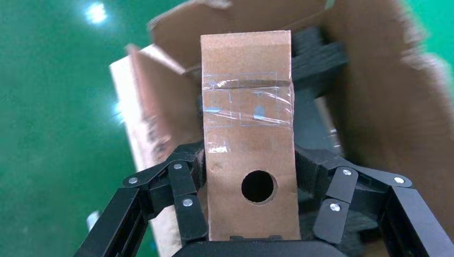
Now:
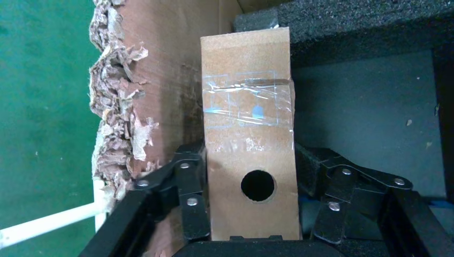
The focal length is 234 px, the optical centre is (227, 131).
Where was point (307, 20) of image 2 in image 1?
hidden
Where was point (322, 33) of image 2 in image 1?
hidden
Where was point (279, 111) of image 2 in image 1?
moved
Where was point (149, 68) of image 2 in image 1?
[169, 144]
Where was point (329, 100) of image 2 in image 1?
hidden
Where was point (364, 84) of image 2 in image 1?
hidden
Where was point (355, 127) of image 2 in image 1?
hidden
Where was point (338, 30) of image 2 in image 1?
hidden
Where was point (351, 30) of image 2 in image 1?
hidden
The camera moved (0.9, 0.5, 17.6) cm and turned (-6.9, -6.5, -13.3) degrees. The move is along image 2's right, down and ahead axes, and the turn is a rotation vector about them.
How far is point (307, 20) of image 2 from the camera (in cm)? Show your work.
Same point in image 1: hidden, so can't triangulate
Depth by eye ≈ 22.7 cm
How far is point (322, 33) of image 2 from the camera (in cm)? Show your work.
Same point in image 1: hidden, so can't triangulate
Depth by eye ≈ 22.4 cm
